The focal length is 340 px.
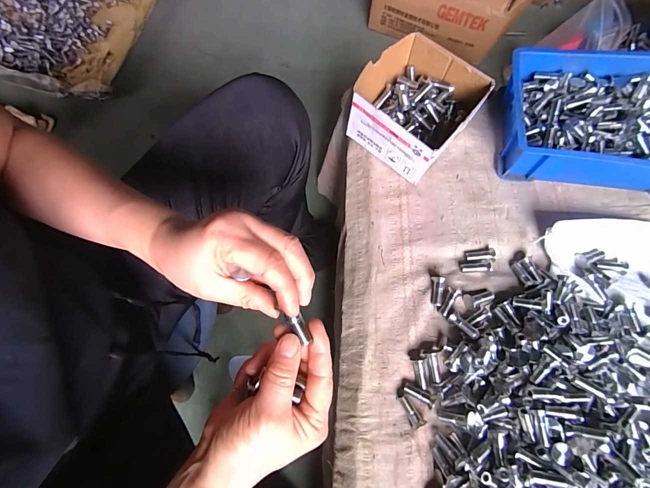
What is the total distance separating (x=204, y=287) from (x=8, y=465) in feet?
0.456

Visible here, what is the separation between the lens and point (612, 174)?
44.6 cm

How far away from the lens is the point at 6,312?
19.8cm

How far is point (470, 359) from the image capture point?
1.218 ft

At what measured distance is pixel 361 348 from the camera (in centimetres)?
40.2

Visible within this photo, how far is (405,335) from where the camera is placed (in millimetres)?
407

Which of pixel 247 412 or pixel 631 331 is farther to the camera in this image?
pixel 631 331

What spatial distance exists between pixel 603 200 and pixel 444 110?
0.258m

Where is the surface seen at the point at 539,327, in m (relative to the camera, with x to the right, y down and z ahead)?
(0.239, 0.093, 0.381)

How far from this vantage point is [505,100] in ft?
1.713

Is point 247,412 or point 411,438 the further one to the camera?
point 411,438

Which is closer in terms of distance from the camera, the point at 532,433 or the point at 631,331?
the point at 532,433

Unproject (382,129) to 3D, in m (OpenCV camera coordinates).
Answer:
(0.074, -0.147, 0.438)

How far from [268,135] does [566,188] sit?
1.383ft

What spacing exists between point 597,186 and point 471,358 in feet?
1.074

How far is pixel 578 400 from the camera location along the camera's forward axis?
366 millimetres

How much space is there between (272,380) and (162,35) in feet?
3.667

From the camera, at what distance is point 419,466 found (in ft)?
1.175

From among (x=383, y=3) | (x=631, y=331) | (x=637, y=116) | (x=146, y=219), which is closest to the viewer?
(x=146, y=219)

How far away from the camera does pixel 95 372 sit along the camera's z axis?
1.012ft

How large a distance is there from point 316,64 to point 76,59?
66.3 centimetres

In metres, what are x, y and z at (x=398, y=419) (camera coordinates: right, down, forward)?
(0.081, 0.194, 0.376)

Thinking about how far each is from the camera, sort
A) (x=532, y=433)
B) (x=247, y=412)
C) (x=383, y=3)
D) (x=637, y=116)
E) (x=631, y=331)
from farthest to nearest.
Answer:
(x=383, y=3), (x=637, y=116), (x=631, y=331), (x=532, y=433), (x=247, y=412)
